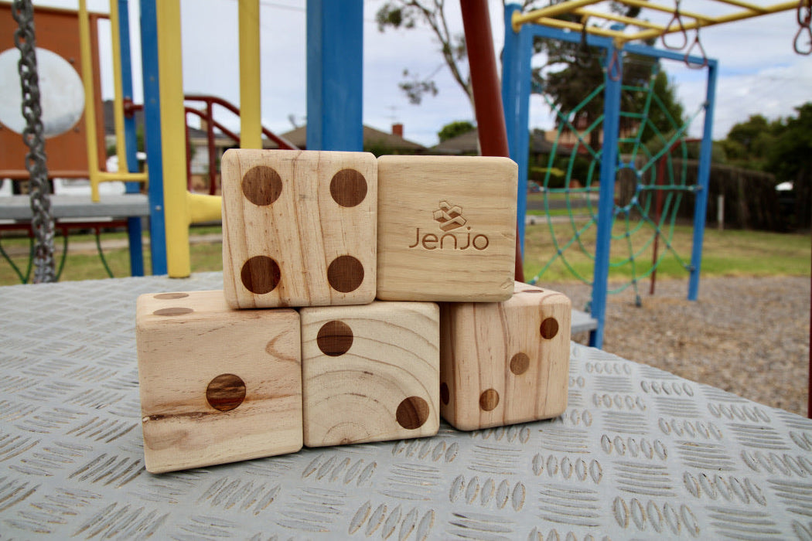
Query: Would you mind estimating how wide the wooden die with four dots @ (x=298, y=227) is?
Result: approx. 89 mm
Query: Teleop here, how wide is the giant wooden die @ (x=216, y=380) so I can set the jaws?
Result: approx. 101 mm
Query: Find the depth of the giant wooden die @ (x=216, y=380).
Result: approx. 382 mm
